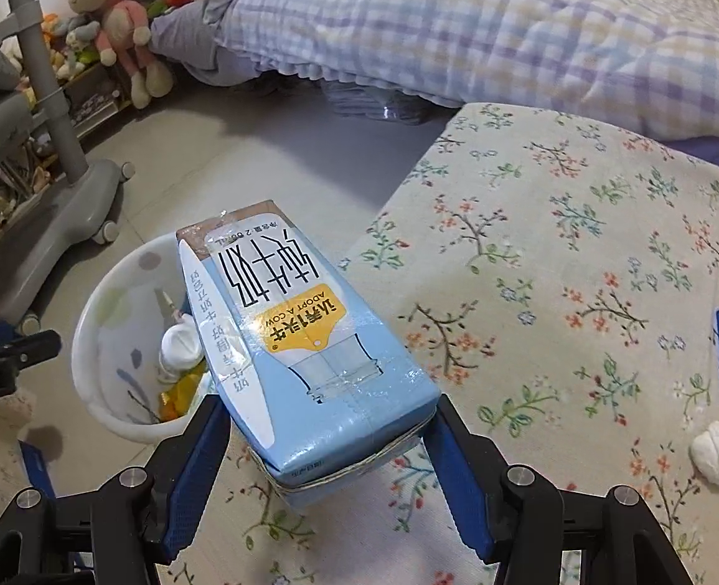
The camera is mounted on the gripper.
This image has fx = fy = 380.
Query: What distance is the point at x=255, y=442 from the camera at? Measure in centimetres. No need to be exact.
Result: 9 centimetres
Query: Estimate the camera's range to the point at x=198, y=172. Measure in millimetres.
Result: 928 millimetres
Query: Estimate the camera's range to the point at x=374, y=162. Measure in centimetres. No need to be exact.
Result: 83 centimetres
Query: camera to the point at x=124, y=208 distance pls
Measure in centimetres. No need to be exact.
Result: 90 centimetres
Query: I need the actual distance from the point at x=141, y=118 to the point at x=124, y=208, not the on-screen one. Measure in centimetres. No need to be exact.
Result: 68 centimetres
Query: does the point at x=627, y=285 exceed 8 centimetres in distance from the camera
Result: yep
